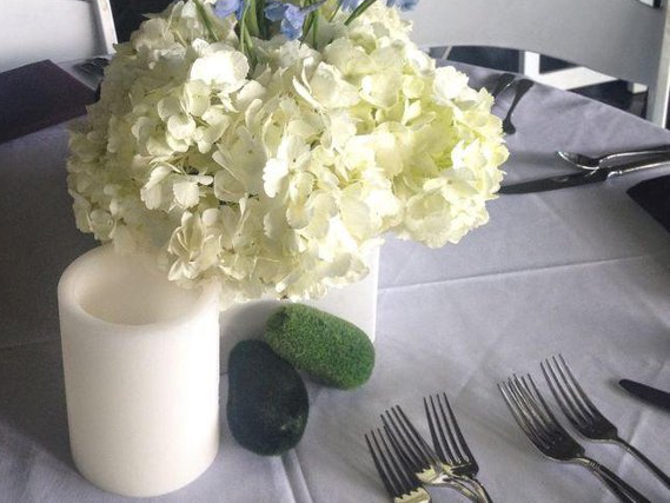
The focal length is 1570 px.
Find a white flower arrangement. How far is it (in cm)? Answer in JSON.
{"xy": [280, 150], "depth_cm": 106.5}
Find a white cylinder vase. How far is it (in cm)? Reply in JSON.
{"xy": [138, 372], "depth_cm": 109.1}
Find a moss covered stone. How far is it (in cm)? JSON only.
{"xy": [320, 345], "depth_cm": 121.1}
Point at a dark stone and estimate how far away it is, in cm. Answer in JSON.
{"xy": [265, 399], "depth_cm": 117.0}
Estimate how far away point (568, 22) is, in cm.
189.7
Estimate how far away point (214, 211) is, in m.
1.09
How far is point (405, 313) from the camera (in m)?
1.32
